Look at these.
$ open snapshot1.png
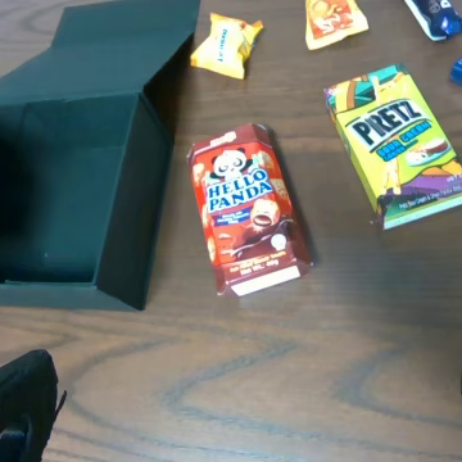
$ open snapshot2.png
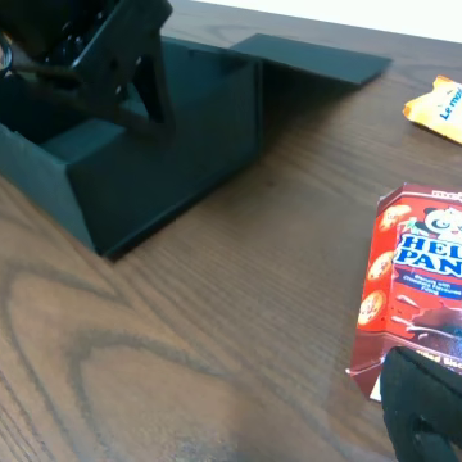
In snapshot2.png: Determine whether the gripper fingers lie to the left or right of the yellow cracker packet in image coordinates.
Left.
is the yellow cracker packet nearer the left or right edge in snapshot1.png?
Right.
